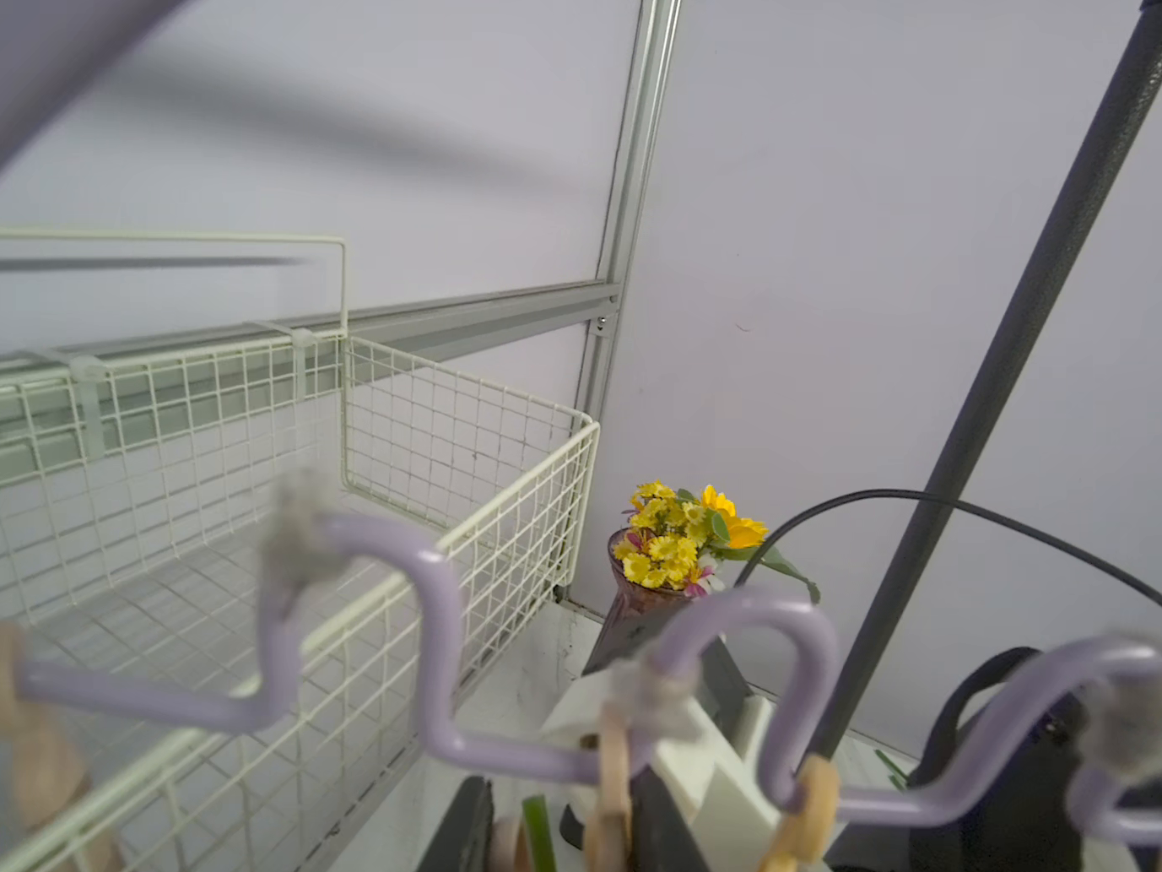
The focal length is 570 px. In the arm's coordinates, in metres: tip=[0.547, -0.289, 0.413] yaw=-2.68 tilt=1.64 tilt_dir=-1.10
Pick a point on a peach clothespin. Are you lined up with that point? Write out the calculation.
Peach clothespin: pixel (613, 827)
Spot straight below the gripper: (567, 807)
Offset right in the image: about 0.006 m
Offset up in the image: about -0.008 m
Image right, in the arm's axes = (cos(yaw), sin(yaw)) = (cos(-2.68), sin(-2.68)) = (-0.895, -0.445)
Image up, in the arm's axes = (-sin(yaw), cos(yaw)) = (0.445, -0.895)
Move = offset right * image right + offset up * image up = 0.006 * (-0.895, -0.445) + (-0.008) * (0.445, -0.895) = (-0.009, 0.004) m
Target = tip + move = (0.547, -0.289) + (-0.009, 0.004) = (0.538, -0.285) m
Distance to move = sqrt((-0.009)^2 + 0.004^2) = 0.010 m
Lined up (within 0.02 m)? 0.010 < 0.02, so yes
